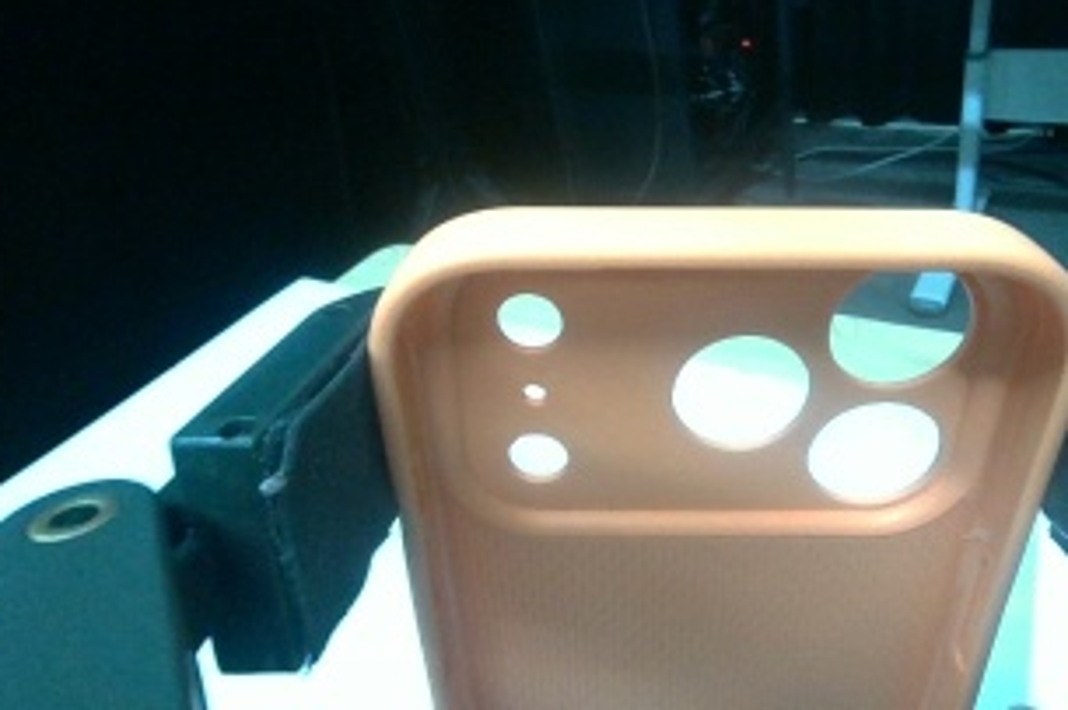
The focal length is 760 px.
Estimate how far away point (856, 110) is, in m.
2.245
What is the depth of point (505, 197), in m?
1.708
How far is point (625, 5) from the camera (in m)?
1.423
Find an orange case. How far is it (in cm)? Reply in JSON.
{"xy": [656, 578], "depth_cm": 9.6}
